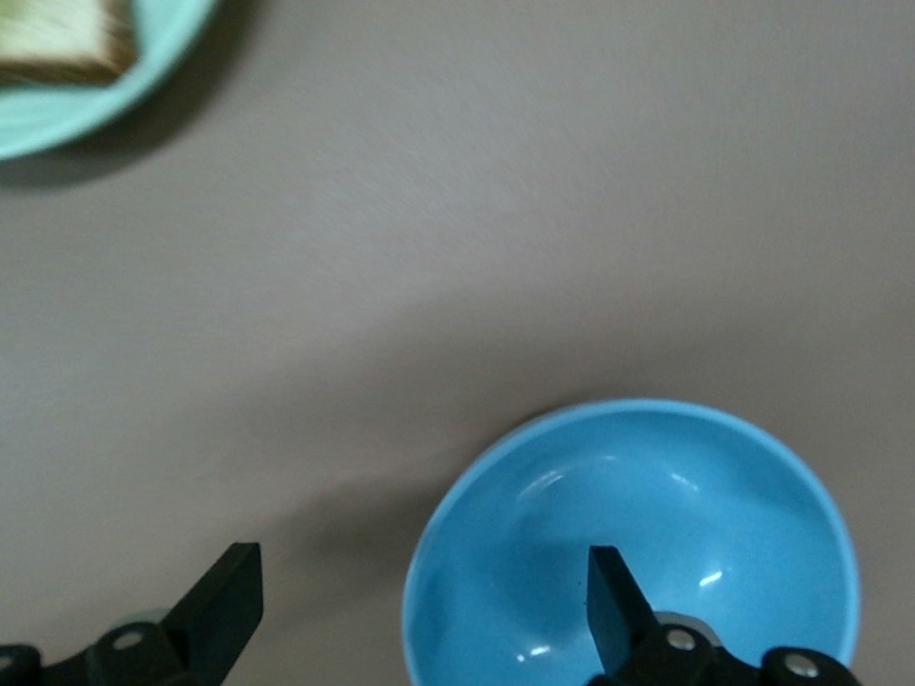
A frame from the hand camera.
Question: Is the medium-blue bowl seen at (732, 539) positioned to the left or right of the gripper in this frame? Tell me briefly.
Answer: Should be right.

Question: how far ahead along the gripper direction is the medium-blue bowl seen at (732, 539)
Tell me briefly.
Answer: About 2.6 centimetres along the axis.

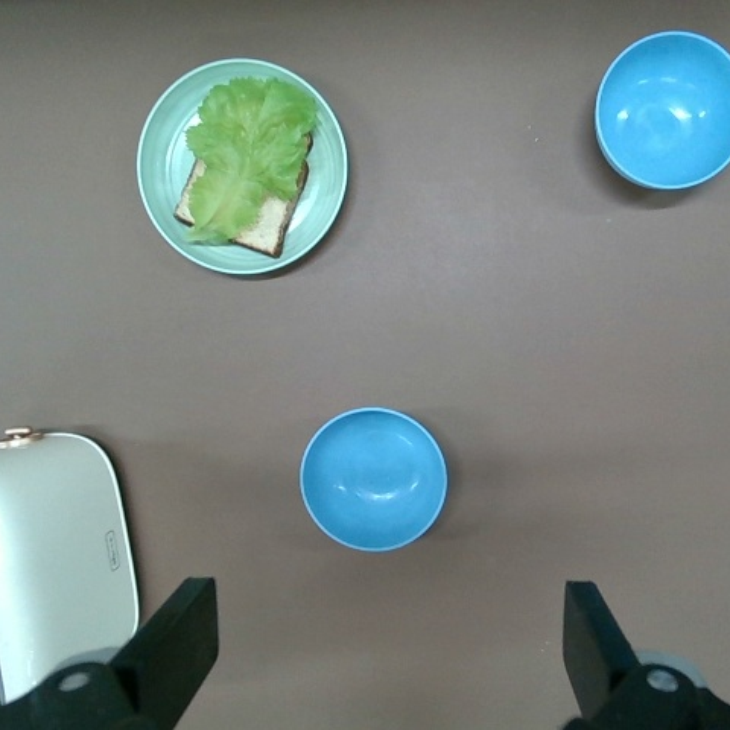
Question: Is the white toaster positioned to the left or right of the gripper in this frame? Tell me briefly.
Answer: Should be left.

Question: how far ahead along the gripper direction is the white toaster
Tell me briefly.
Answer: About 28.5 centimetres along the axis.

